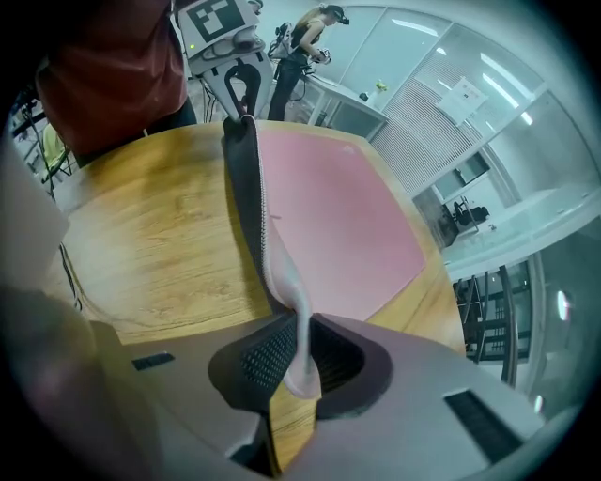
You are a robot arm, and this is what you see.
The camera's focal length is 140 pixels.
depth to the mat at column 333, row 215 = 23.6 centimetres
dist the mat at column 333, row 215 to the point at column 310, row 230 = 5.7 centimetres
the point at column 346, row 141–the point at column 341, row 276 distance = 41.0 centimetres
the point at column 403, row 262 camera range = 26.1 centimetres
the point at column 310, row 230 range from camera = 20.9 centimetres
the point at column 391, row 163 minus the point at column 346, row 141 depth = 109.0 centimetres
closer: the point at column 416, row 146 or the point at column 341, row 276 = the point at column 341, row 276
